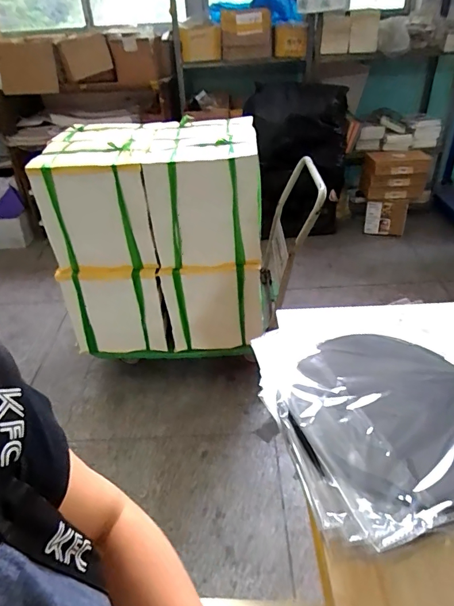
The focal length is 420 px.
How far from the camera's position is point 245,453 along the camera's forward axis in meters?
1.54

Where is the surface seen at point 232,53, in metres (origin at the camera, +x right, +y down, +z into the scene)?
(0.030, -1.380, 2.333)

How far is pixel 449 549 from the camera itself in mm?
479

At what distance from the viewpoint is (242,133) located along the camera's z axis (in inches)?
58.83

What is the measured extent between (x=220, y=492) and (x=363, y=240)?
5.976ft

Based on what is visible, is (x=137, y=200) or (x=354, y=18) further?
(x=354, y=18)

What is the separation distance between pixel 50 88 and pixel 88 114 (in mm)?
265

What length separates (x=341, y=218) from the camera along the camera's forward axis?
2.81 m

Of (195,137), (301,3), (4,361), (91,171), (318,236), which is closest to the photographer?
(4,361)

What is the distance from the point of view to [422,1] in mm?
2223

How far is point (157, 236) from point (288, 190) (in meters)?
0.66

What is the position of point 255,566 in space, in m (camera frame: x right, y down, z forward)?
(0.081, 0.748, 1.198)

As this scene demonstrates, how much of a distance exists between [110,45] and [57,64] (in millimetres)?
369

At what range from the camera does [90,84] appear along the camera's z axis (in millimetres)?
2454

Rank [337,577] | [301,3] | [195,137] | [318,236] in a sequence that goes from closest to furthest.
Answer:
[337,577] < [195,137] < [301,3] < [318,236]

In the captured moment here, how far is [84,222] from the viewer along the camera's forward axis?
1.46 metres

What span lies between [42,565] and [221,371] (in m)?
1.62

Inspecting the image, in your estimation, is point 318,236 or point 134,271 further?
point 318,236

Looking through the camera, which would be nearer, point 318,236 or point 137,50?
point 137,50

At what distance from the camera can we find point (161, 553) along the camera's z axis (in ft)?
1.25

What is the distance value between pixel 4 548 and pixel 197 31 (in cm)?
284.0

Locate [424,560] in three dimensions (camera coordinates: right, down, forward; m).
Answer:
(0.222, 0.289, 0.474)

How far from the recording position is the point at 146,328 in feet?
5.45
